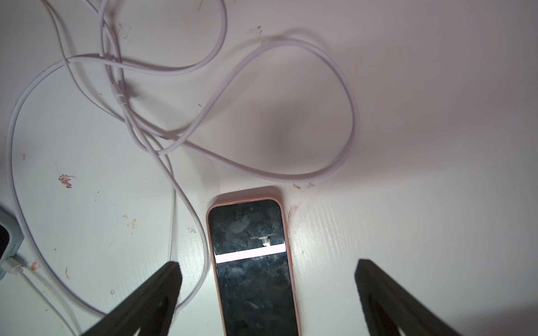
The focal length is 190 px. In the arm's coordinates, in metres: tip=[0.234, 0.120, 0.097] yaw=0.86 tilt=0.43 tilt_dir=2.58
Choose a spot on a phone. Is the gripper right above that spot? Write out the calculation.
Phone: at (247, 235)
Spot straight below the gripper: (273, 219)
Error right in the image ≈ -0.024 m
Error up in the image ≈ -0.014 m
Image right, in the arm's axes = (cos(yaw), sin(yaw)) = (cos(0.86), sin(0.86)) = (0.652, 0.758)
Image up, in the arm's axes = (-sin(yaw), cos(yaw)) = (-0.758, 0.652)
Move = error right × image right + error up × image up = -0.024 × (0.652, 0.758) + (-0.014) × (-0.758, 0.652) = (-0.005, -0.027) m
Goal = tip + move = (0.234, 0.120) + (-0.005, -0.027) = (0.229, 0.093) m
Length of the move = √((-0.005)² + (-0.027)²) = 0.027 m
Lined up (within 0.02 m)? 0.027 ≥ 0.02, so no
